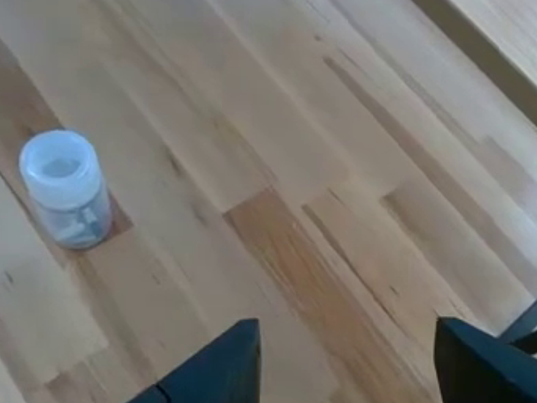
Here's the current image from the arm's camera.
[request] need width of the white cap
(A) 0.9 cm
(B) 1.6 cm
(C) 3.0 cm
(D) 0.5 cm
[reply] C
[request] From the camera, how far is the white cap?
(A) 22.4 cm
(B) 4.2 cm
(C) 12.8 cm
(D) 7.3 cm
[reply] A
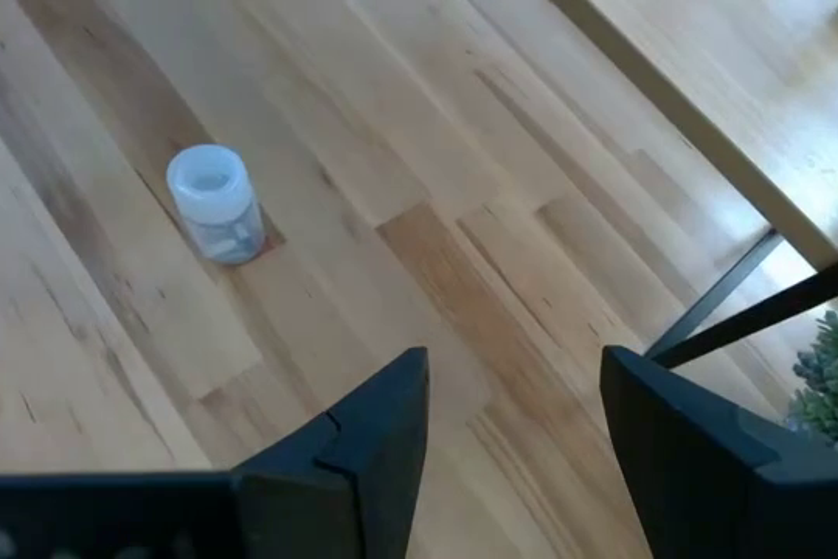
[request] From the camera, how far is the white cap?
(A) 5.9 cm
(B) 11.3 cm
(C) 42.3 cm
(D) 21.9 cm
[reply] D
